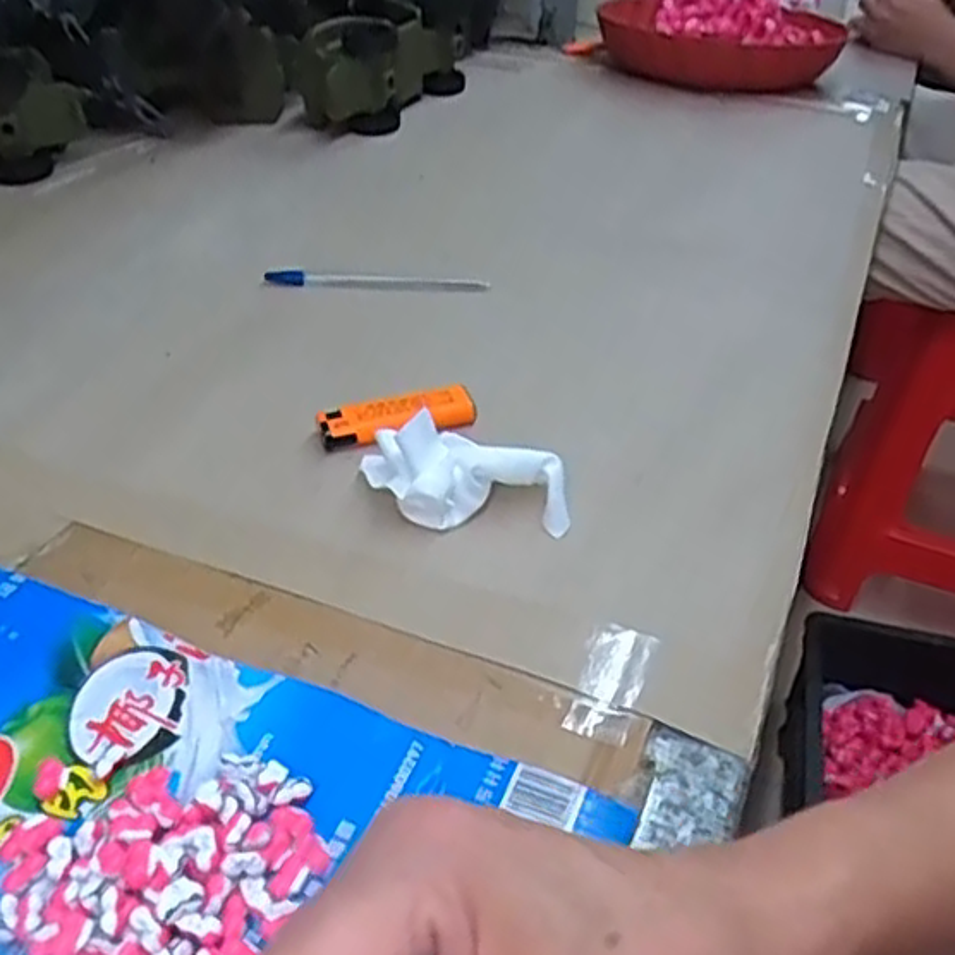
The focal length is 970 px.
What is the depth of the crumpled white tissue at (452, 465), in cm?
44.5
